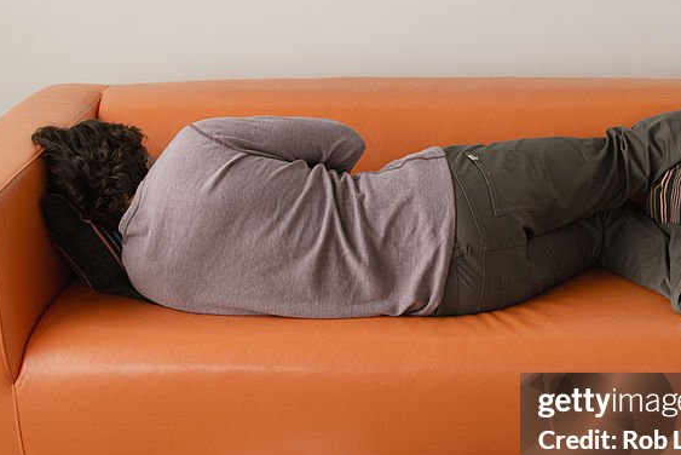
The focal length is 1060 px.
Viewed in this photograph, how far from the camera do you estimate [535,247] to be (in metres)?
2.04

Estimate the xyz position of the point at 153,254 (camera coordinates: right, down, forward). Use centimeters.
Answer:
(-35, 5, 201)

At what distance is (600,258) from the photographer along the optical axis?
2.17 metres

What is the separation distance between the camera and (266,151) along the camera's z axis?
210 centimetres

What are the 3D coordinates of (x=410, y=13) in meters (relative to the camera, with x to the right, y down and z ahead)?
(0.18, -0.55, 2.75)

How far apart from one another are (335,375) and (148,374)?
13.1 inches

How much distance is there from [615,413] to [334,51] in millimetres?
1330

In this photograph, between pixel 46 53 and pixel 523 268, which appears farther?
pixel 46 53

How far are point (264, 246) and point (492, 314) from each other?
447mm

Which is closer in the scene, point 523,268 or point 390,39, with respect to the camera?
point 523,268

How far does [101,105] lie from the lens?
2.50 meters

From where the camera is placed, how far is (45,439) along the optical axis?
6.40ft

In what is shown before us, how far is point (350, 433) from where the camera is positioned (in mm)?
1896

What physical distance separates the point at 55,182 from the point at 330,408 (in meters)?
0.71

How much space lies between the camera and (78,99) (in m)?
2.46

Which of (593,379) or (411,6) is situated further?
(411,6)

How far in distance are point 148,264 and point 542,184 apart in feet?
2.50

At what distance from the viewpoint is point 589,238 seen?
2.14 meters

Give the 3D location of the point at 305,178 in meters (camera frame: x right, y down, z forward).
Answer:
(-0.07, -0.09, 2.05)

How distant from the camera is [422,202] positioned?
2009 millimetres

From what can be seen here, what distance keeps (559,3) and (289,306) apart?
3.94ft
